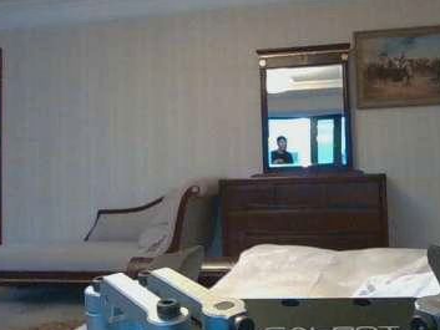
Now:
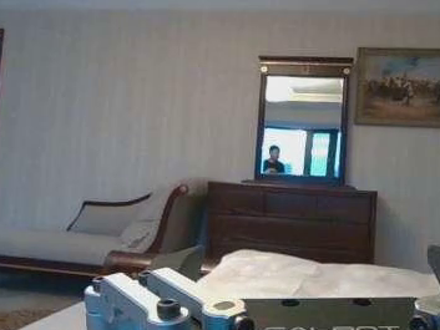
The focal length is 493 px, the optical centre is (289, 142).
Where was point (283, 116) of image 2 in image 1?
[286, 106]
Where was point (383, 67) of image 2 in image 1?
[380, 49]
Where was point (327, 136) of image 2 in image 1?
[331, 122]
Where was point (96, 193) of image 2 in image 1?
[109, 201]
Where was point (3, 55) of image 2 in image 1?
[3, 74]
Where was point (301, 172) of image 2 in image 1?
[308, 161]
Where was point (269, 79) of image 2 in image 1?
[269, 72]
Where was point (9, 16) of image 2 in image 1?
[5, 36]
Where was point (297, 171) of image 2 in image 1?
[305, 160]
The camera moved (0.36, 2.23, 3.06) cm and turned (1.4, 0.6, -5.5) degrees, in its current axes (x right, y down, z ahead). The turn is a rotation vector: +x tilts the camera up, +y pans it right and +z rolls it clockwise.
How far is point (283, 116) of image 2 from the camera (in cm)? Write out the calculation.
In image 1: (286, 106)
Lens distortion: small
With the camera's turn undone = (286, 106) rotated by (-1.4, -0.6, 5.5) degrees = (284, 118)
Shift in y = 118 − 116 = 2 px, too small to triangulate
Depth by eye ≈ 380.2 cm
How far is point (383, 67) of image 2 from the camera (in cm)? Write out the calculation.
In image 1: (380, 49)
Lens distortion: small
With the camera's turn undone = (380, 49) rotated by (-1.4, -0.6, 5.5) degrees = (382, 70)
Shift in y = 70 − 67 = 3 px, too small to triangulate
Depth by eye ≈ 375.6 cm
